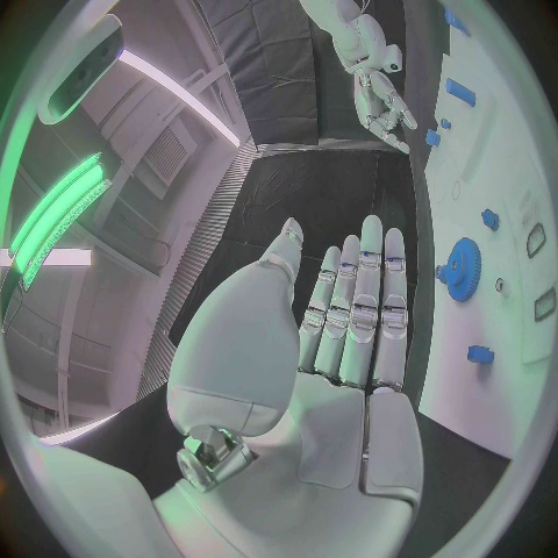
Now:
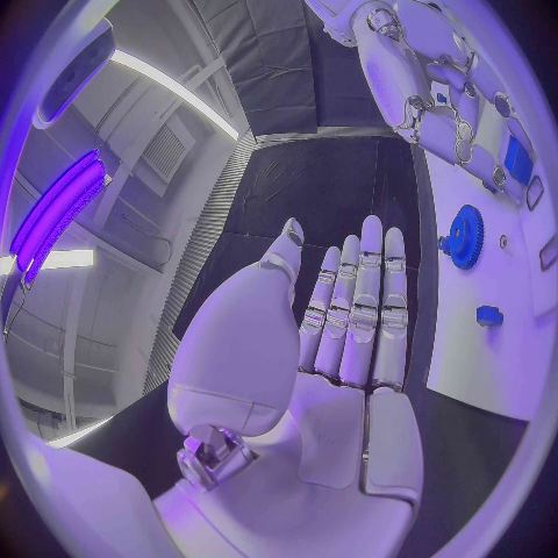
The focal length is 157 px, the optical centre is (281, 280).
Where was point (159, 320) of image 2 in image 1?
[155, 323]
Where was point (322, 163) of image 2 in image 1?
[322, 175]
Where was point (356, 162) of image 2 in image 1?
[356, 175]
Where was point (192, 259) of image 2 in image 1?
[190, 265]
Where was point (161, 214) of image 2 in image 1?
[160, 217]
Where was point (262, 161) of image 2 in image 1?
[262, 170]
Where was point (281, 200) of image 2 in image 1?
[281, 210]
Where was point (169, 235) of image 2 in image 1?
[167, 238]
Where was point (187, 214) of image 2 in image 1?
[187, 219]
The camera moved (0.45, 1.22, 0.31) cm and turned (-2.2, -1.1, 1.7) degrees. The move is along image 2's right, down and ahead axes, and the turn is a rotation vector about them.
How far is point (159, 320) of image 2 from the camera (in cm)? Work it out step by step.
In image 1: (155, 323)
Lens distortion: too large to triangulate
Estimated depth ≈ 118.1 cm
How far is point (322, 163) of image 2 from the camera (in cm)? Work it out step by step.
In image 1: (322, 175)
Lens distortion: too large to triangulate
Estimated depth ≈ 92.4 cm
